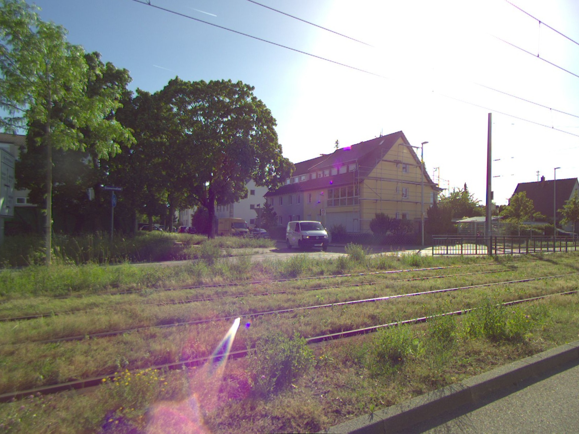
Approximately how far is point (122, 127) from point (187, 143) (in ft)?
43.1

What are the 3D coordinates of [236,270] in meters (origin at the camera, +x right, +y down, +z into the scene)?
(-1.50, 1.47, 10.24)

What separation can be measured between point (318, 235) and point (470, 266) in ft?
39.7

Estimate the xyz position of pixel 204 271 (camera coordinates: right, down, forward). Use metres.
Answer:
(-2.28, 1.41, 9.70)

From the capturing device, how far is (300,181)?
49.2 metres

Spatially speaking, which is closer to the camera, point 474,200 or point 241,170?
point 241,170

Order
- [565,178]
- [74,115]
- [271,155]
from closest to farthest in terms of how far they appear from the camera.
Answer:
[74,115] < [271,155] < [565,178]

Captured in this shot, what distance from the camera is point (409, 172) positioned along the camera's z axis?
40441 mm

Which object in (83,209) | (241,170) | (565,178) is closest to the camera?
(83,209)

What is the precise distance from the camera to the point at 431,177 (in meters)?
41.5

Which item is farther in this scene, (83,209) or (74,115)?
(83,209)

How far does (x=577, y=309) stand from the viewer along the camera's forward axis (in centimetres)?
564

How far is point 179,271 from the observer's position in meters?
9.45

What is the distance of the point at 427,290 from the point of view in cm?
727

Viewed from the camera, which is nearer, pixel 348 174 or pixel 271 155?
pixel 271 155

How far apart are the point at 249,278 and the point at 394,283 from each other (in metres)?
3.71

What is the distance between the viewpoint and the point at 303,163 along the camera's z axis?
55047 mm

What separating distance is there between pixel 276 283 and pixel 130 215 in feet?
58.2

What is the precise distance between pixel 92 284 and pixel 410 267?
29.3 ft

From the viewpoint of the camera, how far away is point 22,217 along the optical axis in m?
23.4

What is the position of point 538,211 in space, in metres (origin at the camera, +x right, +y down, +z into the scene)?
(37.34, -0.76, 51.80)

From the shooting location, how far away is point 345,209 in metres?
39.7

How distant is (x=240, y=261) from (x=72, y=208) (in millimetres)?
19060
